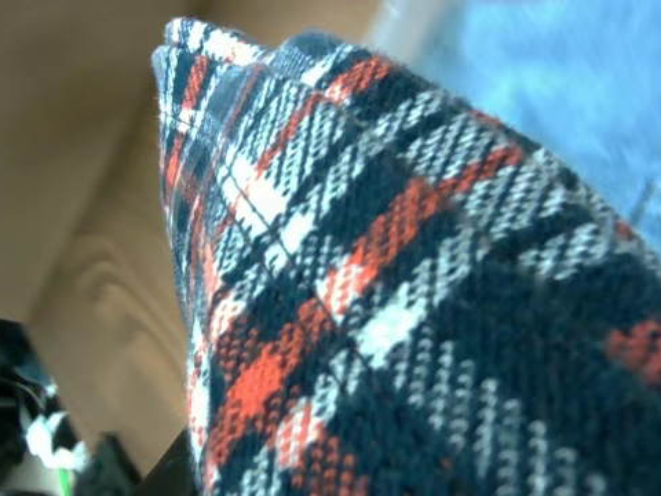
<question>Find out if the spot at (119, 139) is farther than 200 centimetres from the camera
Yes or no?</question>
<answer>no</answer>
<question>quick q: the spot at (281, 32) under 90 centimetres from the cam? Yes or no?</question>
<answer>yes</answer>
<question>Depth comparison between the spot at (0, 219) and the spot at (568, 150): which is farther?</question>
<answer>the spot at (0, 219)</answer>
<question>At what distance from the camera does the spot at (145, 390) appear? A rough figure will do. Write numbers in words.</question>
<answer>fifty-five centimetres</answer>
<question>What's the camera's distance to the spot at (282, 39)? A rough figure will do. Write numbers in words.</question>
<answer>sixty-two centimetres</answer>
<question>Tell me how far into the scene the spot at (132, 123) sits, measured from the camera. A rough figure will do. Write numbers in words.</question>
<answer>eighty centimetres</answer>
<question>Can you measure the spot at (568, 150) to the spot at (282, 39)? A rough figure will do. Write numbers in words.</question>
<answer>forty-six centimetres</answer>
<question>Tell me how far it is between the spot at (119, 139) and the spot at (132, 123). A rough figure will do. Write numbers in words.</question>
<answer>four centimetres</answer>
